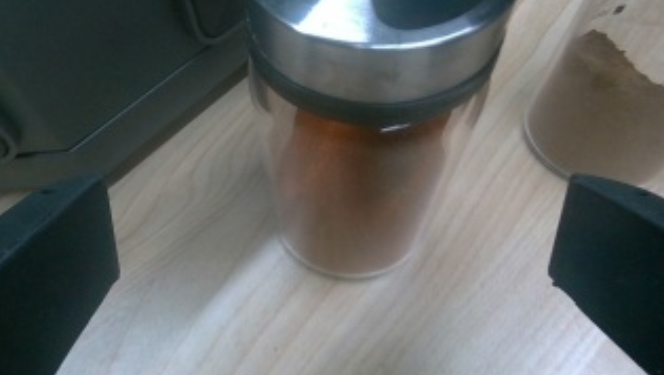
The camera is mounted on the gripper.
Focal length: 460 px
Q: For this image, determine the depth of the spot at pixel (218, 148).
A: 7.5 inches
Q: Check which of the spot at pixel (207, 142) and the spot at pixel (416, 329) is farther from the camera.
A: the spot at pixel (207, 142)
Q: Check if the spot at pixel (323, 352) is closer to camera than the spot at pixel (515, 218).
A: yes
Q: Tell me the distance from the viewpoint to the spot at pixel (224, 102).
A: 8.1 inches
